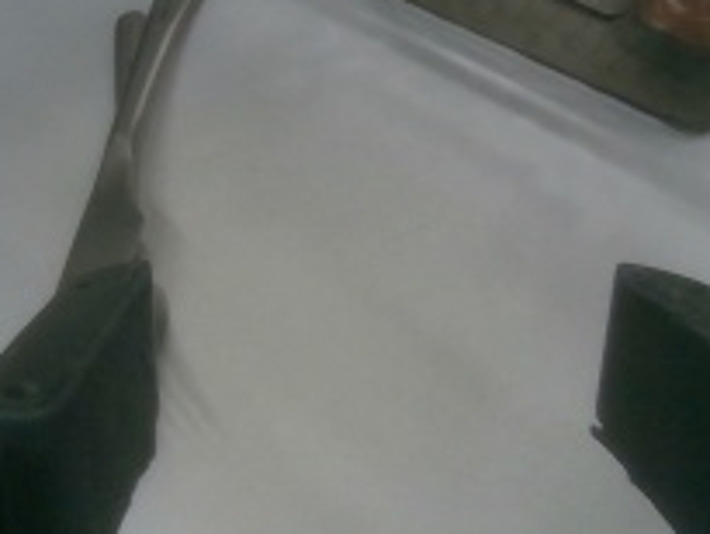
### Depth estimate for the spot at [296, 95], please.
about 27.6cm

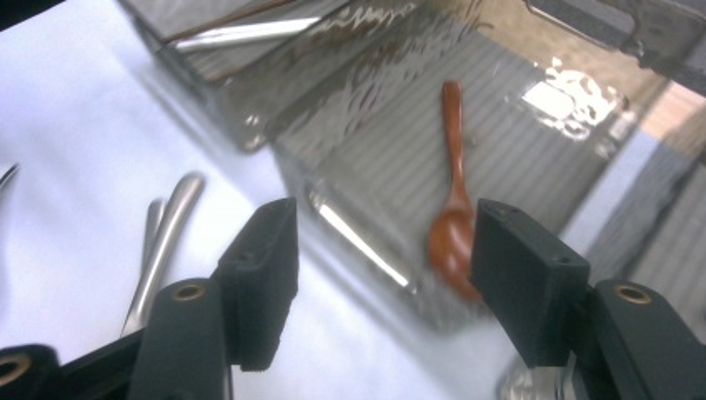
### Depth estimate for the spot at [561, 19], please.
about 29.5cm

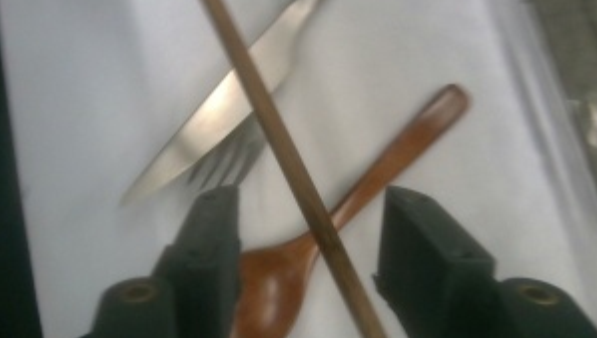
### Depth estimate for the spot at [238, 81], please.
about 18.7cm

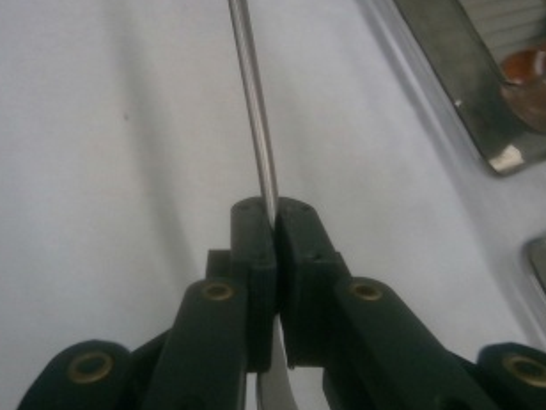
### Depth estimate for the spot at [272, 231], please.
about 9.8cm

